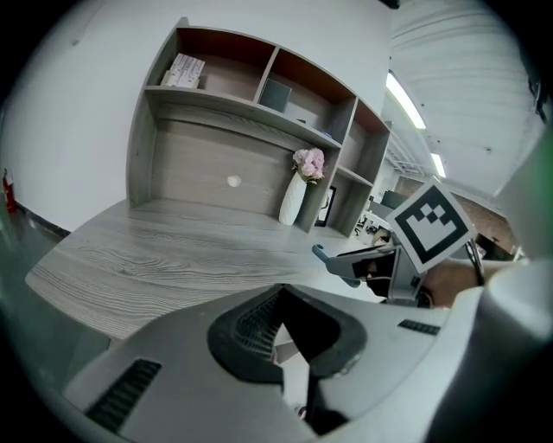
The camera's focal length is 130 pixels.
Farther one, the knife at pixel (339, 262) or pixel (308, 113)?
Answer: pixel (308, 113)
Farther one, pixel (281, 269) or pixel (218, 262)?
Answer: pixel (281, 269)
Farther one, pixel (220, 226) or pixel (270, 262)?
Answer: pixel (220, 226)
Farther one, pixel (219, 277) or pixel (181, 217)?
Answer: pixel (181, 217)
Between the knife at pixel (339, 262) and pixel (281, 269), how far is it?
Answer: approx. 12.7 centimeters
